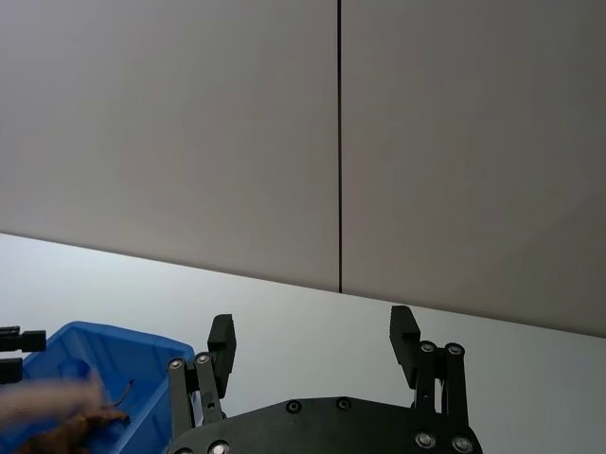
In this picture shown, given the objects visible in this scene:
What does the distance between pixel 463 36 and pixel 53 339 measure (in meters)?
0.562

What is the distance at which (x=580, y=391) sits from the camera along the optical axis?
41.3cm

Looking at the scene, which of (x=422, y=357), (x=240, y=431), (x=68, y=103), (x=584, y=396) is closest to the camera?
(x=240, y=431)

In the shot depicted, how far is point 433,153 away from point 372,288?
227 millimetres

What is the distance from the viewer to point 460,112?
0.417m

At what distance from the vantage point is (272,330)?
52.6 centimetres

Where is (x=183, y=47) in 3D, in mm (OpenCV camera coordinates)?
(-158, -241, 494)

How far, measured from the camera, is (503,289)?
0.499 meters

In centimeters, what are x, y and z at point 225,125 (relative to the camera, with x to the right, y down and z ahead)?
(-10.7, -14.5, 52.7)

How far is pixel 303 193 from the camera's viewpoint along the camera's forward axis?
537mm

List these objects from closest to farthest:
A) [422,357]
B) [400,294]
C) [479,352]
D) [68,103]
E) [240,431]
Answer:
[240,431] → [422,357] → [479,352] → [400,294] → [68,103]

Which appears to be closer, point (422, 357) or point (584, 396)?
point (422, 357)

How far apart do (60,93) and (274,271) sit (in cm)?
45.4

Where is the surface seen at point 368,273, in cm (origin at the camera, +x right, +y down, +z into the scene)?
(10.2, 7.0, 56.3)

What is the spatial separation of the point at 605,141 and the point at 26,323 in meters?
0.793

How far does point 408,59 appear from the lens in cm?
41.1

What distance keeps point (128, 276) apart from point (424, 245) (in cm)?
50.1

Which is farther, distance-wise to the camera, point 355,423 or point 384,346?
point 384,346

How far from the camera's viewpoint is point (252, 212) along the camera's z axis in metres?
0.584

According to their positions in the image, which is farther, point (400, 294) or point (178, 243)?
point (178, 243)

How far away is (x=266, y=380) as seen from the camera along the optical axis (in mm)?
450

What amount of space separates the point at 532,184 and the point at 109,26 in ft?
1.933

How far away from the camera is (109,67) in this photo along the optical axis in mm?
546
